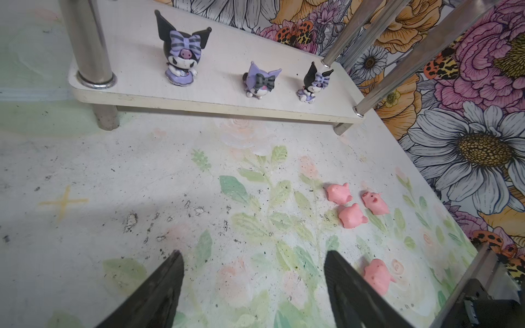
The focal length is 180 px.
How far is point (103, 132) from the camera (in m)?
0.223
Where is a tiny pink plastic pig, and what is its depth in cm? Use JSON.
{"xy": [378, 277], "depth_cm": 25.9}
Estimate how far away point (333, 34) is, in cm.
69.6
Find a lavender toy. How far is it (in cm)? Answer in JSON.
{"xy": [316, 81], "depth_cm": 30.2}
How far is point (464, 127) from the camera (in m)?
0.544
